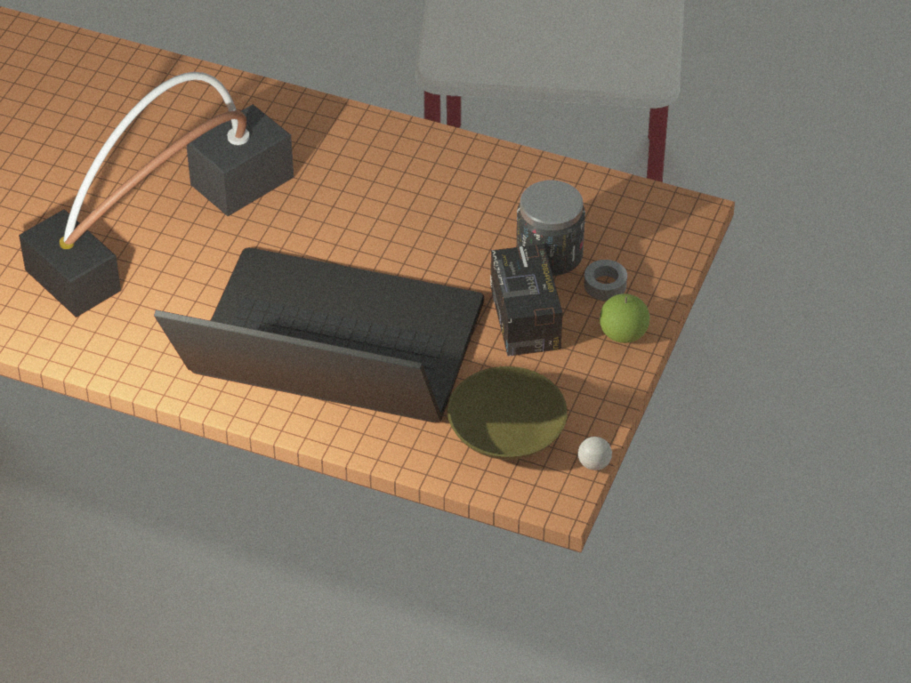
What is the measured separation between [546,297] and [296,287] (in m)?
0.325

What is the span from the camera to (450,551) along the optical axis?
415.2cm

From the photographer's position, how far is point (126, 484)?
13.937 feet

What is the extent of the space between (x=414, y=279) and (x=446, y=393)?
7.71 inches

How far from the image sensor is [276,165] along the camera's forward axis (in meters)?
3.339

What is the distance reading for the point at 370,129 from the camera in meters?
3.445

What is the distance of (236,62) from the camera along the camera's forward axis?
195.23 inches

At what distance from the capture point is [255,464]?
4276 mm

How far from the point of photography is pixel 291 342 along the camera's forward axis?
115.27 inches

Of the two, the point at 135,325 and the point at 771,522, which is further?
the point at 771,522

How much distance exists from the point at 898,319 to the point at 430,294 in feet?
4.963

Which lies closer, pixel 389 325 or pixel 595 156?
pixel 389 325

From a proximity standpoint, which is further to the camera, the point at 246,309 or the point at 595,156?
the point at 595,156

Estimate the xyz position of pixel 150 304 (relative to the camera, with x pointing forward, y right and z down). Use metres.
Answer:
(3.227, -0.384, -0.046)

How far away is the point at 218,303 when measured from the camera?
10.539 feet

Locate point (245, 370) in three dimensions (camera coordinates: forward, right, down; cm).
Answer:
(308.0, -25.3, 3.5)

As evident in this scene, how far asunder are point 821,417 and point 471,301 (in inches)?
50.95
